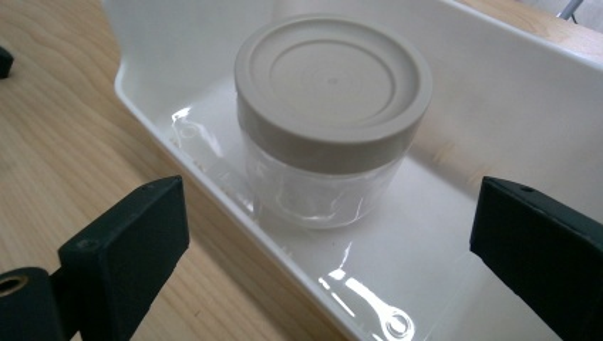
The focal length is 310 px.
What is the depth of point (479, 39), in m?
0.157
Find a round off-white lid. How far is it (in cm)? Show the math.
Pixel: (333, 76)
Edge pixels: (236, 63), (417, 124)
Apparent size = √((417 - 236)² + (124 - 63)²) = 191 px
Real size ≈ 7.4 cm
Distance from the camera = focal length × real size / apparent size = 310 × 7.4 / 191 = 12.0 cm
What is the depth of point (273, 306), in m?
0.158
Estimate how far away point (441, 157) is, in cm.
20.3
